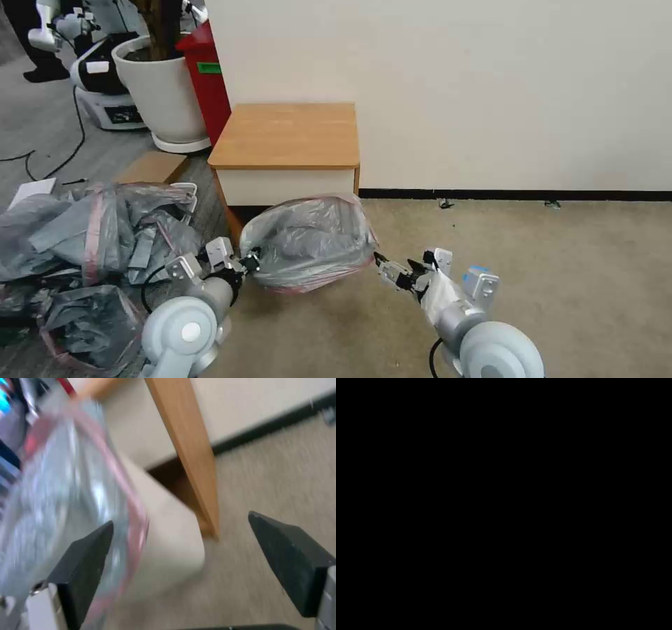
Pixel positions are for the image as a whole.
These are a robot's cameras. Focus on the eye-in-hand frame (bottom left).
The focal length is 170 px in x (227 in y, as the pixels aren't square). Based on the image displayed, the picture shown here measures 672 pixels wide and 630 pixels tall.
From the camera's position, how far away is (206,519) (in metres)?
0.49

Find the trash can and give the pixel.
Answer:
(168, 542)
